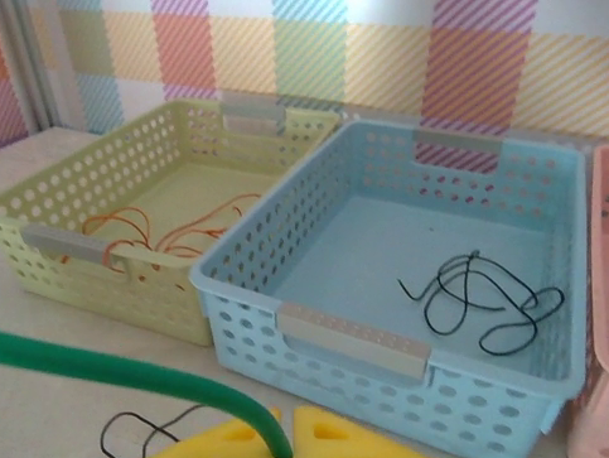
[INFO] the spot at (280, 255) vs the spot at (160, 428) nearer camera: The spot at (160, 428).
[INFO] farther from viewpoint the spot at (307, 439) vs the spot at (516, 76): The spot at (516, 76).
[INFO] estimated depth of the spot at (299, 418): 0.084m.
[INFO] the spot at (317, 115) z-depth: 0.524m.
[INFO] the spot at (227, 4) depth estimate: 0.571m.
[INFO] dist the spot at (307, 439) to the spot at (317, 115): 0.473m.
